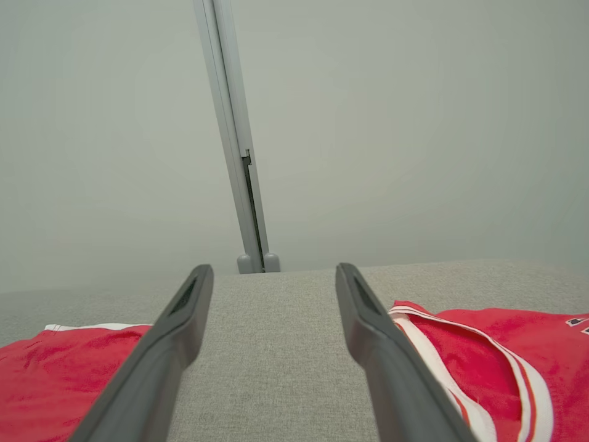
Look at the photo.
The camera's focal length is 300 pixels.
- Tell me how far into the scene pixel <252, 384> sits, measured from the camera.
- Approx. 245mm.
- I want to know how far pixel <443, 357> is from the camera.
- Approx. 231mm.
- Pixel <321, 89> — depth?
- Approx. 647mm.
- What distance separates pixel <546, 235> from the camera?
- Approx. 727mm.
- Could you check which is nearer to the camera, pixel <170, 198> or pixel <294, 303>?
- Pixel <294, 303>.
